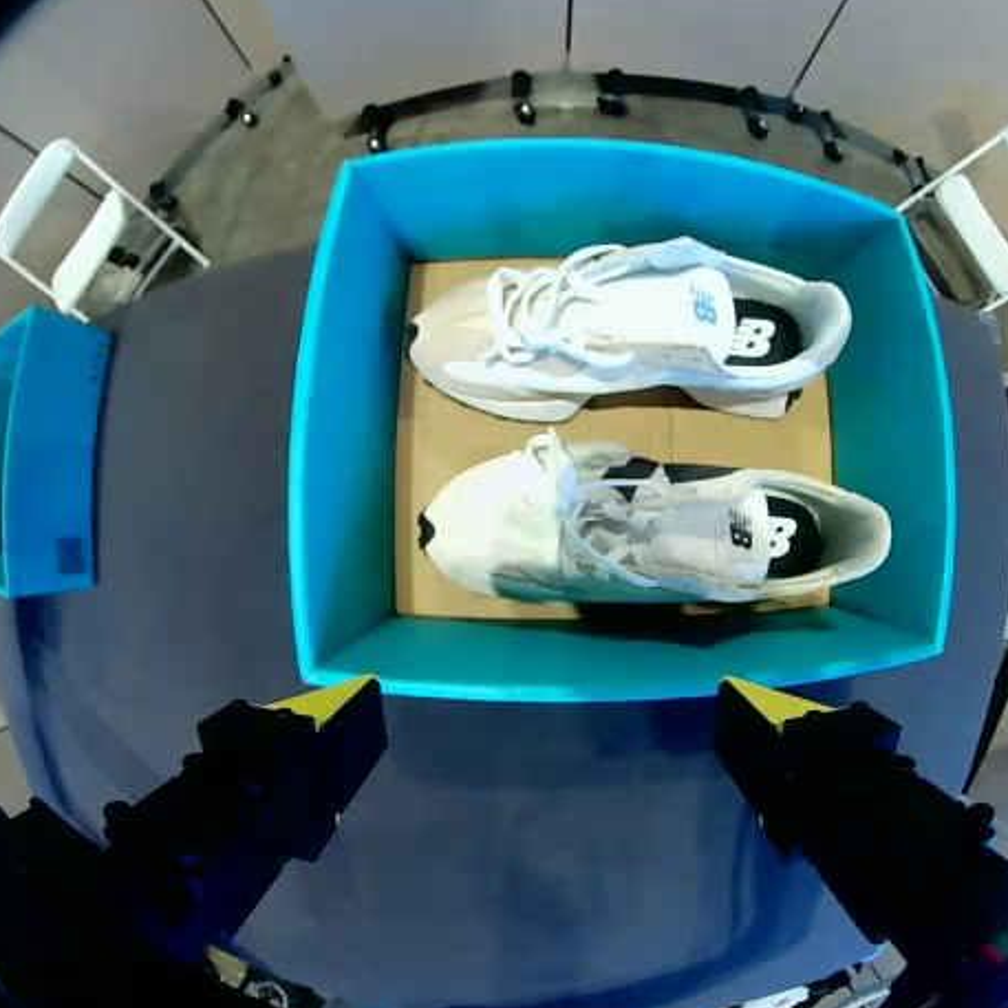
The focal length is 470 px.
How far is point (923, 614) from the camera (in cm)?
22.2
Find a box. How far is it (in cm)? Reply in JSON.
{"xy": [512, 195], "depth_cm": 24.8}
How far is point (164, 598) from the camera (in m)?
0.341
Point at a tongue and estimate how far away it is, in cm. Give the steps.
Location: (720, 541)
Edge pixels: (709, 504), (709, 576)
Size in the image = 576 − 504 = 72 px
Physical size ≈ 3.9 cm
Depth = focal length × physical size ÷ size in the image = 470 × 3.9 ÷ 72 = 25.5 cm
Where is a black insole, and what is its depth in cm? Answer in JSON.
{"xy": [781, 347], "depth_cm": 28.9}
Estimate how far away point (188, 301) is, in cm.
33.9
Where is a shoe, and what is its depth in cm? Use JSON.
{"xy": [517, 342], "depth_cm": 25.0}
